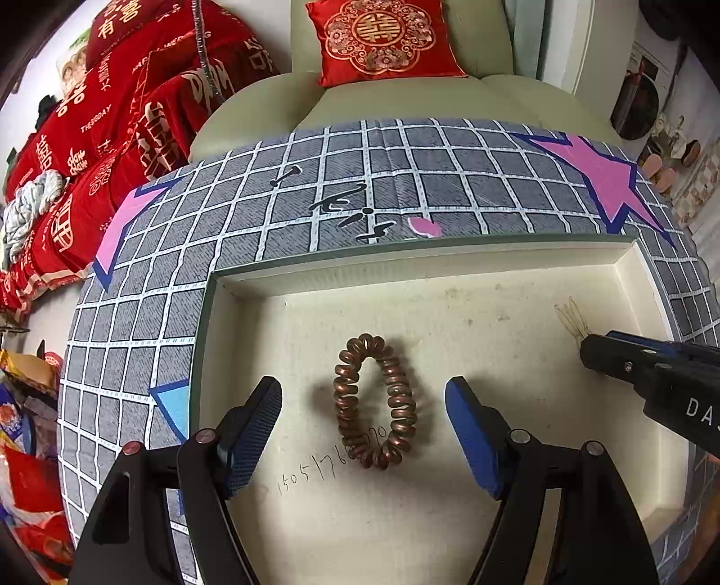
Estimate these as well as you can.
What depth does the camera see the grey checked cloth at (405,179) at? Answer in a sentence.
That's 20.1 cm.
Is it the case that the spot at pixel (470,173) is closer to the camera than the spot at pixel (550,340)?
No
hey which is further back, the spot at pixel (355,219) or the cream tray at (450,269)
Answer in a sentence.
The spot at pixel (355,219) is the farther one.
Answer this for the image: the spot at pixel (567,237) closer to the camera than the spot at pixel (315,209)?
Yes
